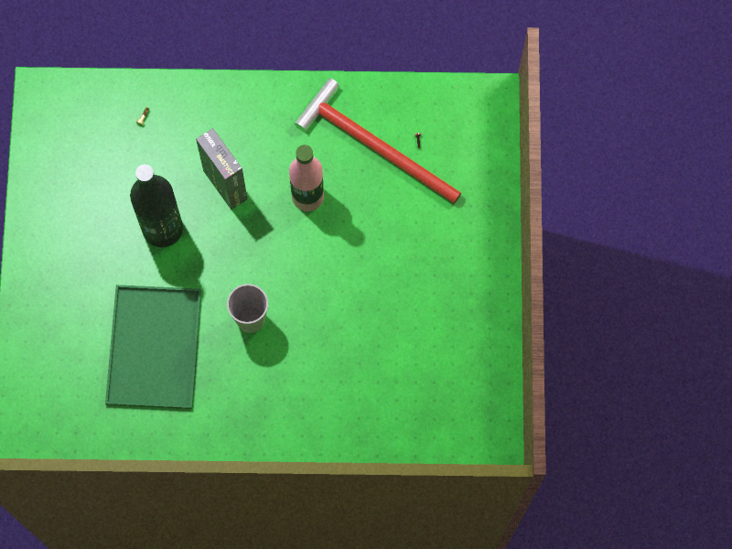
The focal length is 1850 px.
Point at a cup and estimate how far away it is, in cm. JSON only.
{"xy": [248, 306], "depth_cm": 336.4}
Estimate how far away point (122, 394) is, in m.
3.319
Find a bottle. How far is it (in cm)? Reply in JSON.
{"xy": [156, 208], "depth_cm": 321.0}
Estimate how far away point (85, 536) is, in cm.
383.6
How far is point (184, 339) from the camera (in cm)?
334.8
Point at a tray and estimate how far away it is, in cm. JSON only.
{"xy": [153, 347], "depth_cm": 334.4}
